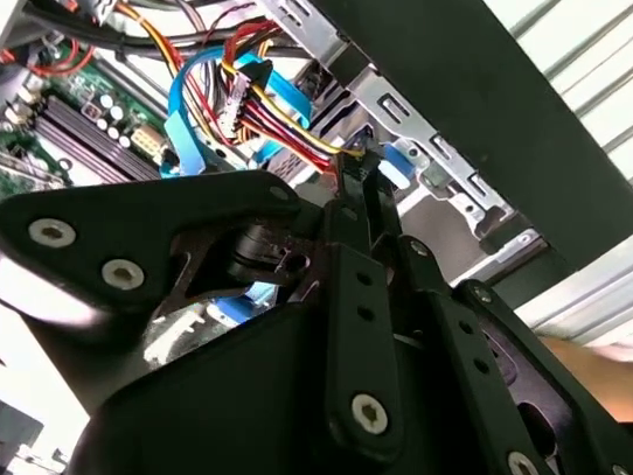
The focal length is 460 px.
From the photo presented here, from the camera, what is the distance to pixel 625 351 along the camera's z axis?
46.1 centimetres

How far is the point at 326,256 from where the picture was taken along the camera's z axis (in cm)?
10.1

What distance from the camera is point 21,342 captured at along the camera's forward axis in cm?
7.2

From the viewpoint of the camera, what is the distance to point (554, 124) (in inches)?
6.06

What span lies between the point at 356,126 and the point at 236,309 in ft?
0.333

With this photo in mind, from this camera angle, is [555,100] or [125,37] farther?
[125,37]

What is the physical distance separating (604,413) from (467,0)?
0.114m

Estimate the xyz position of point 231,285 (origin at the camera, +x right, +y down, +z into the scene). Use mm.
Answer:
(-21, 12, 118)

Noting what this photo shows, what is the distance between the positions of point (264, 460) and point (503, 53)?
0.136 m

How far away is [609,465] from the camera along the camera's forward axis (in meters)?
0.081

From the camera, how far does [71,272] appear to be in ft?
0.222

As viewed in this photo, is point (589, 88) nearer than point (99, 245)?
No

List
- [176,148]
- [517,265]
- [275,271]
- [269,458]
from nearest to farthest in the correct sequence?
[269,458] → [275,271] → [176,148] → [517,265]

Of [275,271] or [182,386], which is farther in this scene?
[275,271]

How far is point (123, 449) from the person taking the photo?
0.182 ft

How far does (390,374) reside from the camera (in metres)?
0.074

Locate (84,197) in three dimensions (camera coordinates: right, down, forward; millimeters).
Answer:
(-40, -7, 81)

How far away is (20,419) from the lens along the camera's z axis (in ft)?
1.198

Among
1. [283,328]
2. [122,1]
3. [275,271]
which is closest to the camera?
[283,328]

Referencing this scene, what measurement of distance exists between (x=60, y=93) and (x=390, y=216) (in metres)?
0.280

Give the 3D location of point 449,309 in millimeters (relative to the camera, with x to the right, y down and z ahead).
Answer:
(28, 15, 98)

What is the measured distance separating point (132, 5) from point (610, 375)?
511 millimetres
